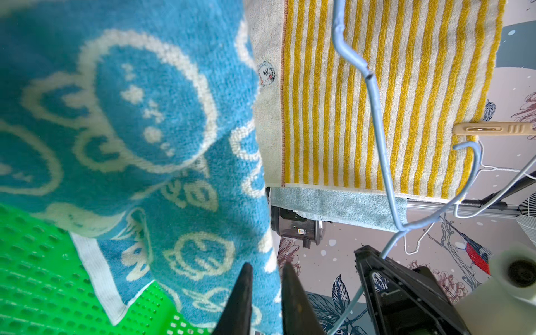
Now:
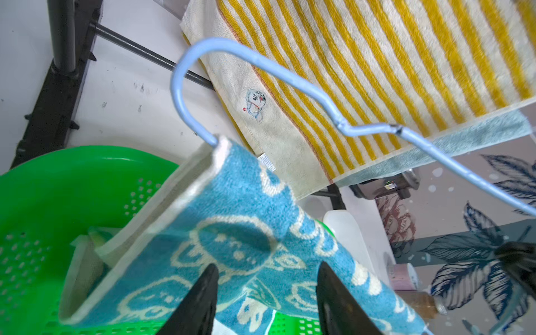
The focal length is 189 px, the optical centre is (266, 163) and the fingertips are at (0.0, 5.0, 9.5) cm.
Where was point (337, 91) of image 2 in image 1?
[332, 114]
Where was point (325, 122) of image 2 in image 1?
[306, 134]
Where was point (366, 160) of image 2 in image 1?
[319, 182]
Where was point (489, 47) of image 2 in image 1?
[429, 150]
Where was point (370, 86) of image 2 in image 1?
[355, 127]
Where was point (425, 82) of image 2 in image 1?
[387, 149]
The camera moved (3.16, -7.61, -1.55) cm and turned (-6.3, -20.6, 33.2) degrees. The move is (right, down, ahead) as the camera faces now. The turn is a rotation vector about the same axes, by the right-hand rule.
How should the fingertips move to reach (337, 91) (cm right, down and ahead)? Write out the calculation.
Same point in image 1: (332, 114)
Lens distortion: small
Without the rotation = (332, 114) rotated by (6.3, 20.6, -33.2) degrees = (367, 23)
Disparity in y = 23 - 91 = -68 px
Pixels from centre = 23 - 163 = -140 px
Depth = (focal length * move down - pixels from centre * move ahead) / disparity = (189 * (-7.61) - (-140) * (-1.55)) / (-68) = (-1438.29 - 217) / (-68) = -1655.29 / (-68) = 24.3 cm
Right of the camera ~ 9.1 cm
Down from the camera ~ -8.8 cm
Offset = (right, down, depth) - fingertips = (9.1, -8.8, 24.3) - (0.0, 5.0, 9.5) = (9.1, -13.8, 14.8) cm
If I closed now, would that point be between the fingertips? no
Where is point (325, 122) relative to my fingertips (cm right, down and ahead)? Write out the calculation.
Same point in image 1: (306, 134)
Lens distortion: small
Without the rotation = (306, 134) rotated by (6.3, 20.6, -33.2) degrees = (350, 66)
Disparity in y = 66 - 122 = -56 px
Pixels from centre = 66 - 163 = -97 px
Depth = (focal length * move down - pixels from centre * move ahead) / disparity = (189 * (-7.61) - (-97) * (-1.55)) / (-56) = (-1438.29 - 150.35) / (-56) = -1588.64 / (-56) = 28.4 cm
Right of the camera ~ 8.8 cm
Down from the camera ~ -5.8 cm
Offset = (right, down, depth) - fingertips = (8.8, -5.8, 28.4) - (0.0, 5.0, 9.5) = (8.8, -10.8, 18.9) cm
If I closed now, would that point be between the fingertips? no
